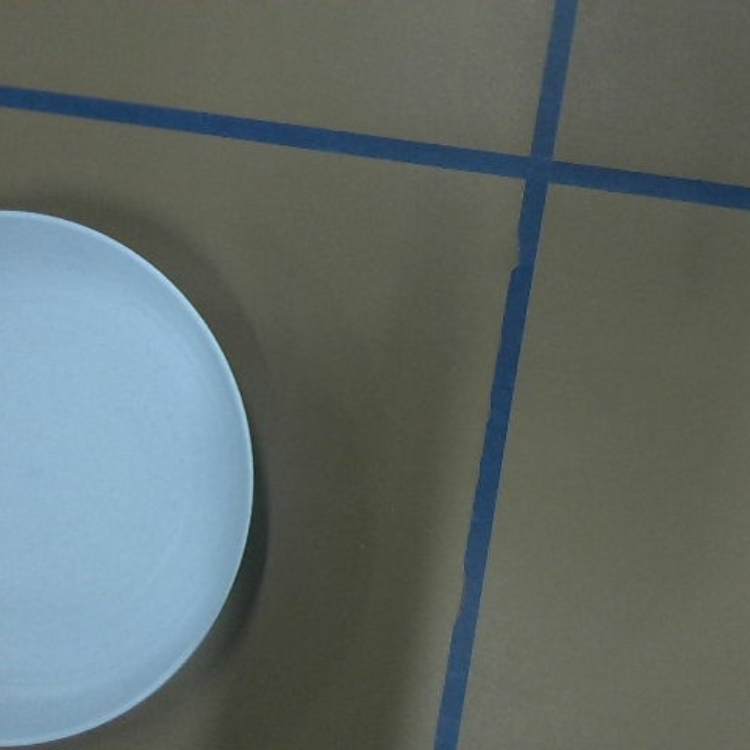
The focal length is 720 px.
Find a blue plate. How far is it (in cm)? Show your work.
Pixel: (80, 471)
Opposite edges: (111, 239), (111, 719)
Apparent size = 719 - 239 = 480 px
Physical size ~ 20.6 cm
Depth = focal length * physical size / apparent size = 720 * 20.6 / 480 = 30.9 cm
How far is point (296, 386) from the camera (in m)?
0.328
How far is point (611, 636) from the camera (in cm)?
31.8
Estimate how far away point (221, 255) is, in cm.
33.1
